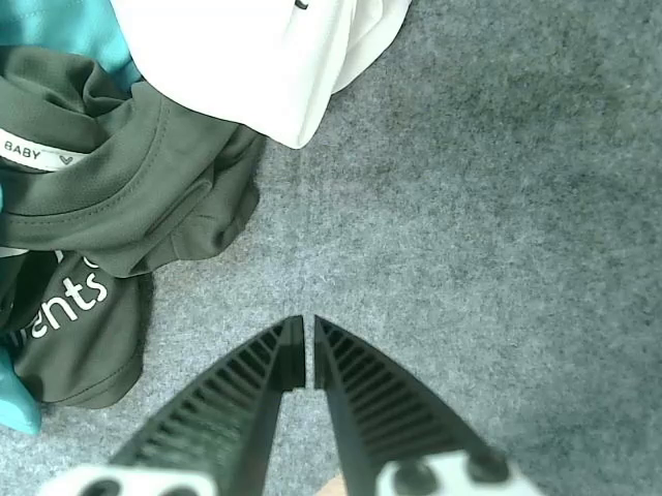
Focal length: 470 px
Along the viewing direction, how far away is point (435, 347)? 9.5 inches.
Can you tell if point (540, 425) is more than 16 inches away from the camera? (yes/no) No.
Point (621, 321) and point (499, 310): distance? 2.4 inches.
Of point (93, 88) and point (499, 310), which sits deeper in the scene? Point (499, 310).
What depth does the camera see point (621, 321) at? 9.2 inches.
What is the depth value of point (231, 27)? 6.4 inches.
Would you say point (130, 429) sits under 5 inches away from the camera? (yes/no) No.
How far off is point (130, 429) from point (435, 347)? 7.1 inches.
